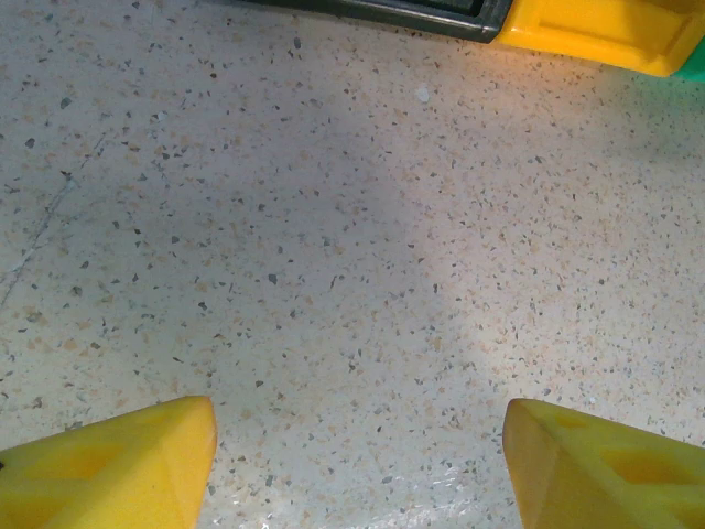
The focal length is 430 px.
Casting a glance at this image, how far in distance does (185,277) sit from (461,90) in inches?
6.30

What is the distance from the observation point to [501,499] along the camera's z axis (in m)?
0.189

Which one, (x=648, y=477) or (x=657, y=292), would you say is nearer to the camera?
(x=648, y=477)

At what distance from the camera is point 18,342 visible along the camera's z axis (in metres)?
0.136

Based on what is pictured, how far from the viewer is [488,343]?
19.9cm

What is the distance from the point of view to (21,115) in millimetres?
146

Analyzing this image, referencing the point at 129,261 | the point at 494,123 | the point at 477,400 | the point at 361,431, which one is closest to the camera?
the point at 129,261

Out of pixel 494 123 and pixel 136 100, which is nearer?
pixel 136 100

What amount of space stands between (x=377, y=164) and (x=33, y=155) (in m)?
0.130

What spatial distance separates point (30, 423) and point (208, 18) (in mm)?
163

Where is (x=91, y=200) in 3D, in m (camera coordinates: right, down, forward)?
(-0.092, -0.023, 0.150)

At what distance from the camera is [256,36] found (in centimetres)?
18.2

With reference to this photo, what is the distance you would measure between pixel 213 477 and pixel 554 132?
0.235 m

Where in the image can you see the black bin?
(430,13)

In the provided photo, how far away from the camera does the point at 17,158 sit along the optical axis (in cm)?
14.4

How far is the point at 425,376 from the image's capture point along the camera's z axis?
0.185 metres

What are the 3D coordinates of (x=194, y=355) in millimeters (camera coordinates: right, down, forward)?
(-57, 33, 154)

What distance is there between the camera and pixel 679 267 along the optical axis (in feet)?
0.836
